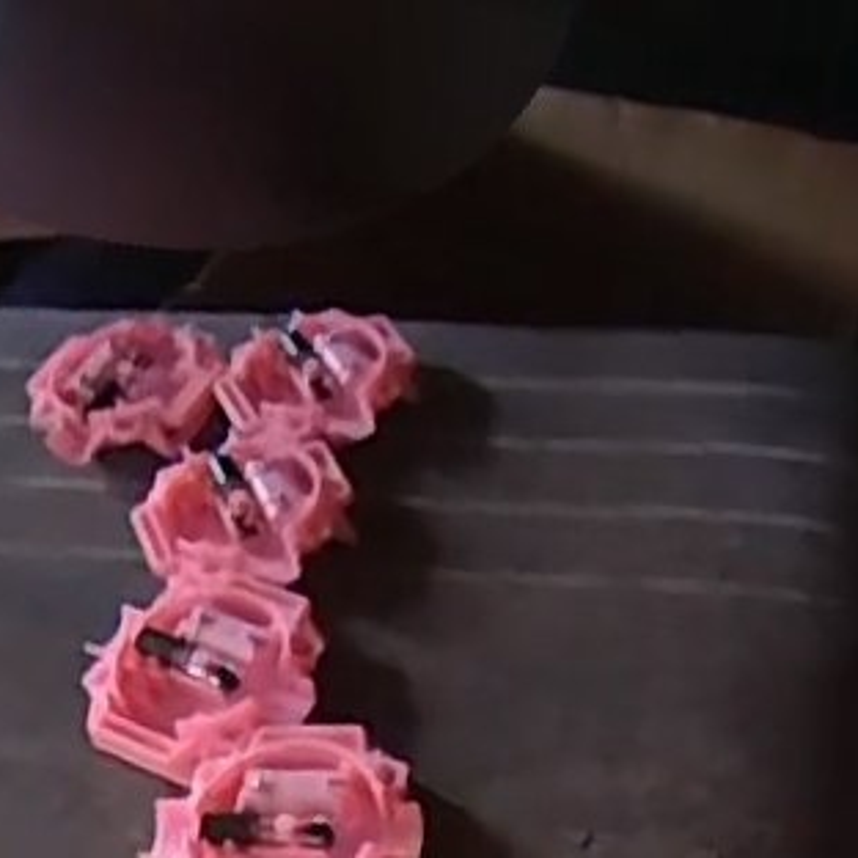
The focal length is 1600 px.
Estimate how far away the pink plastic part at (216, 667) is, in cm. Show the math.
Edge pixels: (81, 679), (314, 681)
Actual span ≈ 5.4 cm
Span in the image = sqrt((314 - 81)^2 + (681 - 679)^2) = 233 px
Distance from the camera = focal length * actual span / span in the image = 1600 * 5.4 / 233 = 37.1 cm
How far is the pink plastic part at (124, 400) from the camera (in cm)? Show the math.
Edge pixels: (25, 390), (213, 390)
Actual span ≈ 5.3 cm
Span in the image = 213 - 25 = 188 px
Distance from the camera = focal length * actual span / span in the image = 1600 * 5.3 / 188 = 45.1 cm
